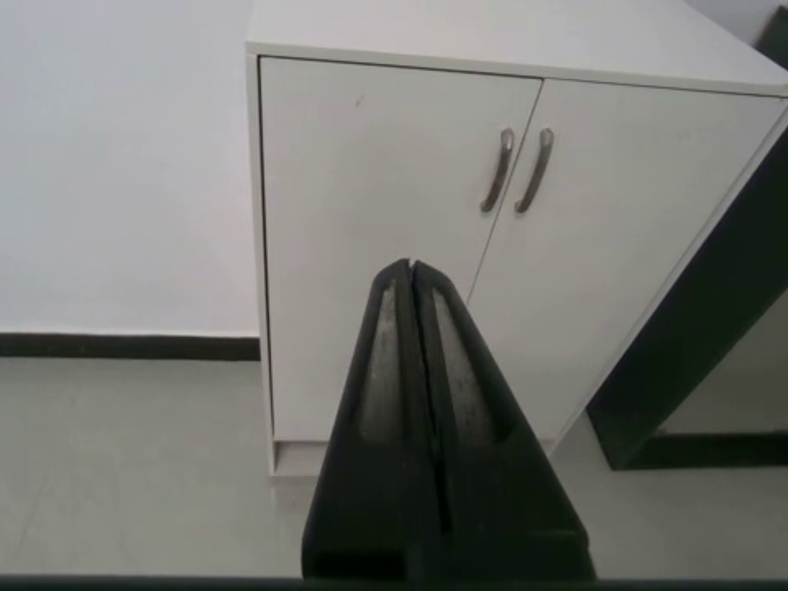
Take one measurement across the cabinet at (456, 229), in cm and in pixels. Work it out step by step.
True size ≈ 57.0 cm
Edge pixels: (256, 238), (714, 218)
Size in the image = √((714 - 256)² + (238 - 218)²) = 458 px
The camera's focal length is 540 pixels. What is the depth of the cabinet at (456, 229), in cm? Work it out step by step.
Distance from the camera = focal length · true size / size in the image = 540 · 57.0 / 458 = 67.2 cm
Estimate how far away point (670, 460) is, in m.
1.20
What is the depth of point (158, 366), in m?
1.24
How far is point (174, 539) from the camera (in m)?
1.01
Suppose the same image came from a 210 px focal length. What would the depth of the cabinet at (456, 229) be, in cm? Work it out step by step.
Distance from the camera = focal length · true size / size in the image = 210 · 57.0 / 458 = 26.1 cm
